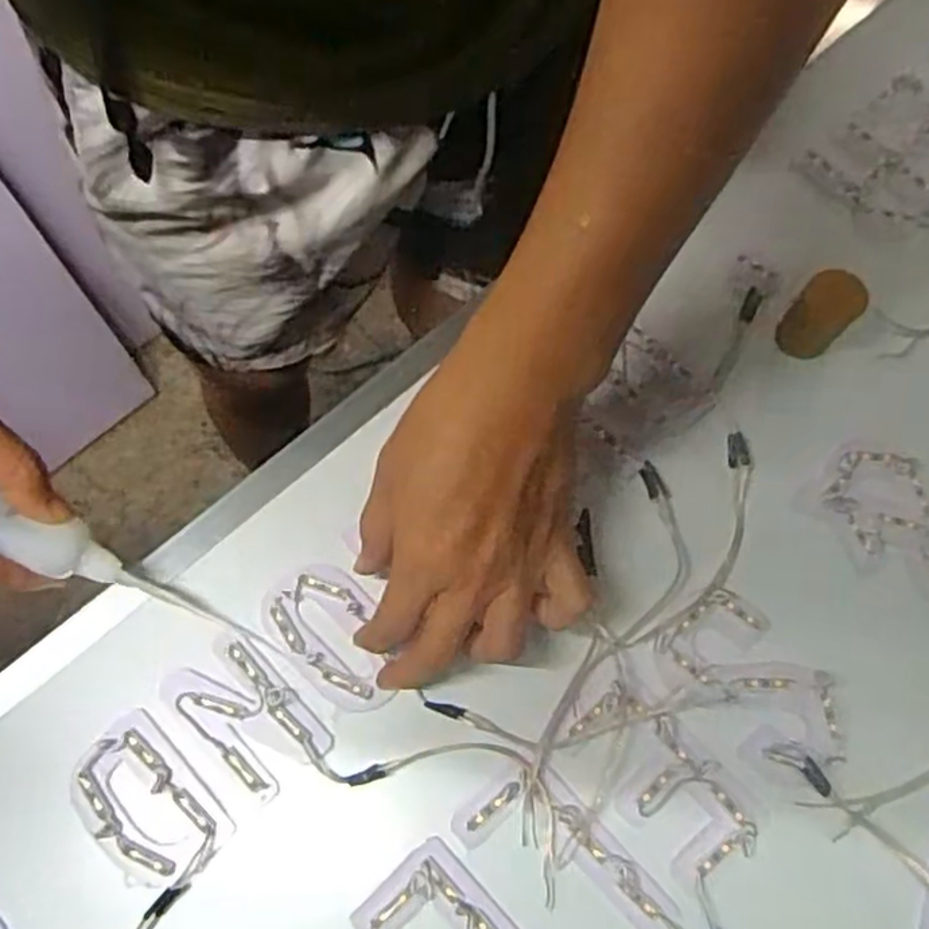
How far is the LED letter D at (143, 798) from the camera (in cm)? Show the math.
Edge pixels: (95, 741), (201, 873)
Real size ≈ 8.4 cm
Size in pixels = √((201 − 95)² + (873 − 741)²) = 169 px
Focal length ≈ 840 px
Depth = focal length × real size / size in pixels = 840 × 8.4 / 169 = 41.8 cm
